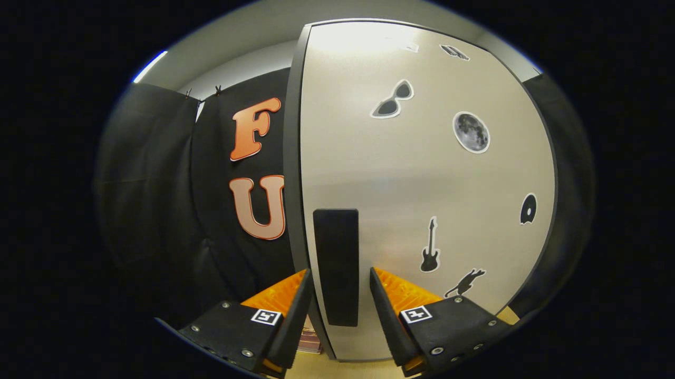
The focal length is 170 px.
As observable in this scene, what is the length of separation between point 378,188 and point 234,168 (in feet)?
1.761

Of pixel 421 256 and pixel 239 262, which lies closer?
pixel 421 256

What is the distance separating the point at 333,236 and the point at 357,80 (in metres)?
0.167

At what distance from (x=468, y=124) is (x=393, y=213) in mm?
133

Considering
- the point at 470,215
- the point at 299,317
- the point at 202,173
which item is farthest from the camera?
the point at 202,173

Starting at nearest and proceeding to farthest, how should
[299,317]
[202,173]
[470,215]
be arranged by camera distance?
[299,317] < [470,215] < [202,173]

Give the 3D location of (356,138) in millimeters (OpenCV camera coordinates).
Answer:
(14, -51, 128)

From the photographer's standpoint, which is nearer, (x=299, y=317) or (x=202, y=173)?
(x=299, y=317)

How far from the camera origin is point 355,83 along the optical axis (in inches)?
4.94

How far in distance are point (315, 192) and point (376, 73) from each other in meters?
0.146

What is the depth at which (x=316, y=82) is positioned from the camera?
5.10 inches

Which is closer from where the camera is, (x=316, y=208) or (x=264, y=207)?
(x=316, y=208)

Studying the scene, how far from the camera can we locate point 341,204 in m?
0.133

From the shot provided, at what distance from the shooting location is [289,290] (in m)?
0.094

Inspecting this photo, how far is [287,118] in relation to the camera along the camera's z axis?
0.447 ft

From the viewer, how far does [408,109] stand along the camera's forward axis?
120mm

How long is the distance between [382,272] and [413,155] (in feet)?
0.375

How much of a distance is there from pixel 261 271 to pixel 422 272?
60.6 cm

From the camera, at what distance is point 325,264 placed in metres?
0.136

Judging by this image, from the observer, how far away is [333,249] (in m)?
0.135

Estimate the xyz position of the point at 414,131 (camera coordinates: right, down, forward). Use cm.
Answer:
(6.3, -5.9, 12.0)

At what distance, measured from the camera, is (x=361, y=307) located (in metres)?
0.135

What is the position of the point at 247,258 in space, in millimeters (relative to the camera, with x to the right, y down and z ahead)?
(-349, 281, 515)
